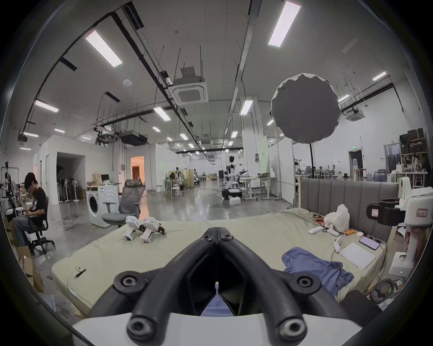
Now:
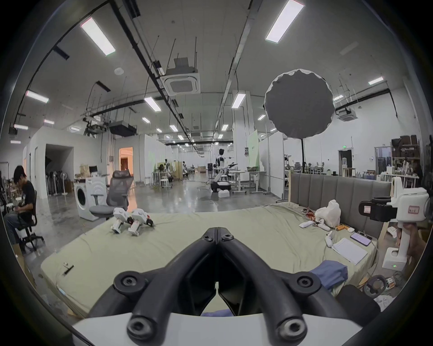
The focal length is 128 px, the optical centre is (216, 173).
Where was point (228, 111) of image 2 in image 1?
[237, 118]
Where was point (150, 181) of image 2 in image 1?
[162, 189]
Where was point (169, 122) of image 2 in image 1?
[179, 131]
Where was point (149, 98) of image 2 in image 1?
[159, 107]
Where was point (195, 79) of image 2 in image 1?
[202, 88]
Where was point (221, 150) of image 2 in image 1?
[231, 157]
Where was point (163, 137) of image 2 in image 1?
[173, 145]
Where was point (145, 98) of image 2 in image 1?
[155, 108]
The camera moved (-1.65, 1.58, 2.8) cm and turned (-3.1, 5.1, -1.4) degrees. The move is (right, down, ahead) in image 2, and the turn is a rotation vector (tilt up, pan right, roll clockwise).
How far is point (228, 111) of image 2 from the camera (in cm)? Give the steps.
Same point in image 1: (237, 118)
Lens distortion: too large to triangulate
Depth by eye ≈ 695.2 cm
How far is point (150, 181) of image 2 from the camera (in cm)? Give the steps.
Same point in image 1: (162, 189)
Lens distortion: too large to triangulate
Depth by eye ≈ 654.2 cm
